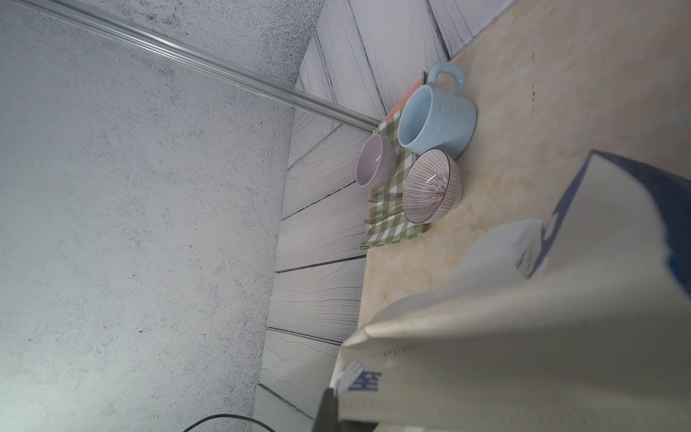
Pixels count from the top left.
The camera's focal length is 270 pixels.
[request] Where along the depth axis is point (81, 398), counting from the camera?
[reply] About 18.9 inches.
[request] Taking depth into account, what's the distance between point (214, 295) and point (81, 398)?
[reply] It's about 11.2 inches.
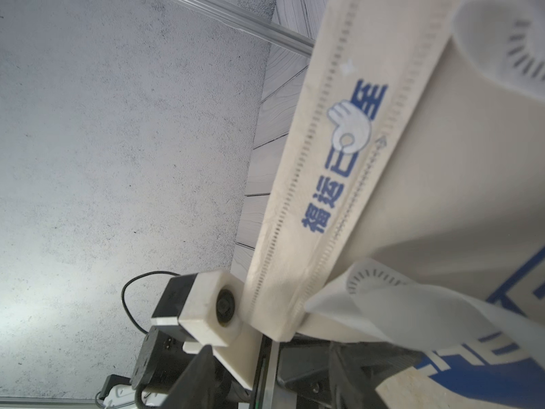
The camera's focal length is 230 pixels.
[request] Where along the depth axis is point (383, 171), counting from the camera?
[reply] About 3.0 inches.
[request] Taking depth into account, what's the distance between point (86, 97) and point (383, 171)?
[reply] It's about 27.9 inches.
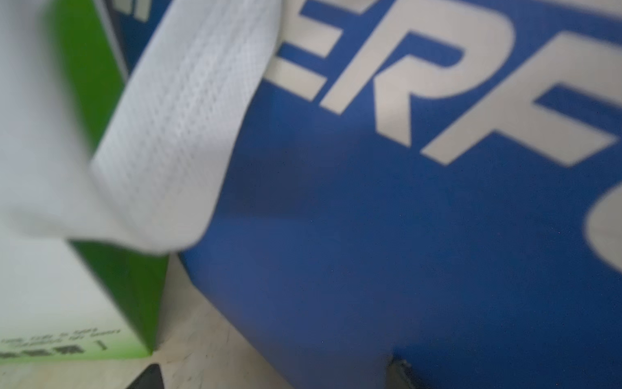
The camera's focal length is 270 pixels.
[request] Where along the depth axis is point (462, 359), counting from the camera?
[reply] About 3.2 inches.
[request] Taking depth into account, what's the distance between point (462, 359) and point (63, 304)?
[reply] It's about 5.7 inches.
